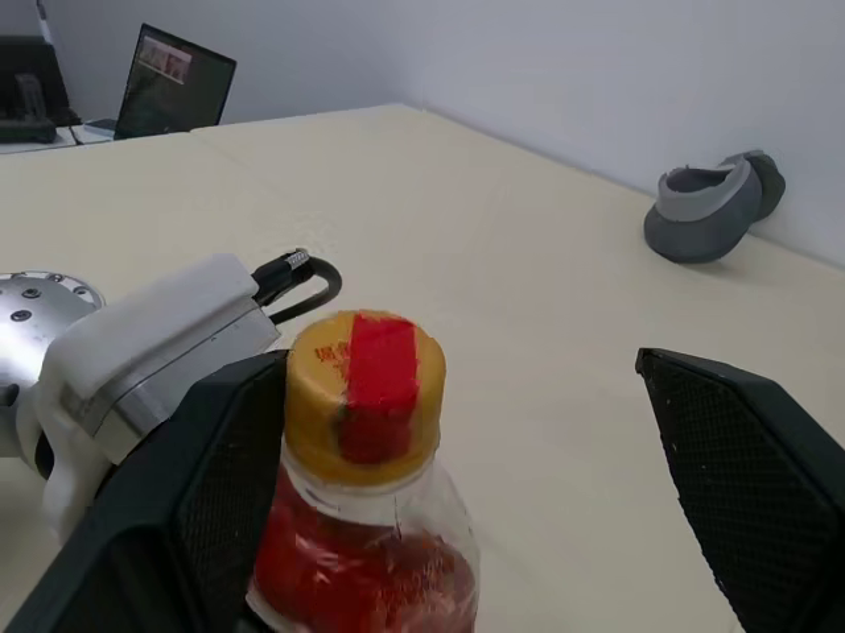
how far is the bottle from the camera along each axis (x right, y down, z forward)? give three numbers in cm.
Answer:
(-0.9, 4.8, 10.4)
